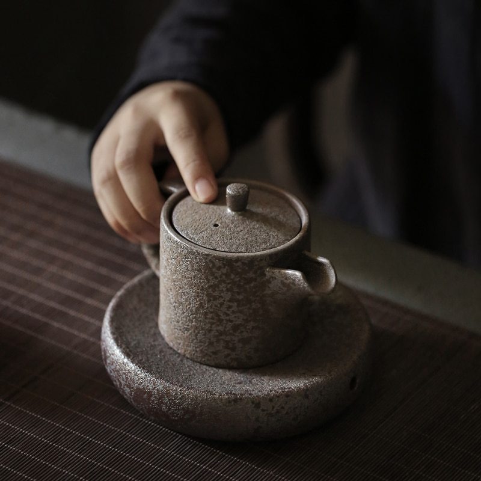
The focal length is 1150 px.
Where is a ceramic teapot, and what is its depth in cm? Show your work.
Position in the image: (235, 273)
Opposite edges: (231, 181), (240, 367)
Size in the image = √((240 - 231)² + (367 - 181)²) = 186 px
Actual size ≈ 9.8 cm
Depth = focal length · actual size / size in the image = 1150 · 9.8 / 186 = 60.6 cm
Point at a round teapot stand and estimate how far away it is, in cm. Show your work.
Position in the image: (237, 389)
Opposite edges: (105, 364), (367, 377)
Size in the image = √((367 - 105)² + (377 - 364)²) = 262 px
Actual size ≈ 14.1 cm
Depth = focal length · actual size / size in the image = 1150 · 14.1 / 262 = 61.9 cm
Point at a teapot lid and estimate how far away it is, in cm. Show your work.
Position in the image: (238, 220)
Opposite edges: (172, 220), (299, 219)
Size in the image = √((299 - 172)² + (220 - 219)²) = 127 px
Actual size ≈ 6.7 cm
Depth = focal length · actual size / size in the image = 1150 · 6.7 / 127 = 60.7 cm
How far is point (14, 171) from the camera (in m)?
0.84
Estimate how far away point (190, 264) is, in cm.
59.4
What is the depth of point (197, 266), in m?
0.59
